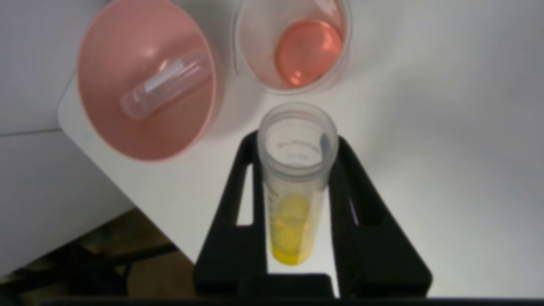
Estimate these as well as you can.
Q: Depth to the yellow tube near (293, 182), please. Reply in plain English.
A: Maybe 10.5 centimetres.
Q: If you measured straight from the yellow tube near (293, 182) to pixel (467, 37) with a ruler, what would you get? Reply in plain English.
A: About 24.8 centimetres apart.
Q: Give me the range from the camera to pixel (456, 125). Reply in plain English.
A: 26.0 centimetres or so.
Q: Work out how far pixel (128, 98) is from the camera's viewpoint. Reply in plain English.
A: Depth: 28.2 centimetres.
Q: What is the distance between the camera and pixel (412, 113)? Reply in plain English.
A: Its depth is about 26.9 centimetres.
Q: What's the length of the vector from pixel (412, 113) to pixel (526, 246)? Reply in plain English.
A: About 16.5 centimetres apart.
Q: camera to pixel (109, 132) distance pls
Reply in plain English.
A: Estimated at 27.6 centimetres.
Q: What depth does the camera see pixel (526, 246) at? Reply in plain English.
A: I'd estimate 25.9 centimetres.
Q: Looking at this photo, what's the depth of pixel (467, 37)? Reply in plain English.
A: 24.5 centimetres, roughly.
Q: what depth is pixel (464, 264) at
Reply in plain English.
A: The depth is 27.8 centimetres.
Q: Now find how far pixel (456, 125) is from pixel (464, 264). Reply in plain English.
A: About 14.4 centimetres, straight-line.
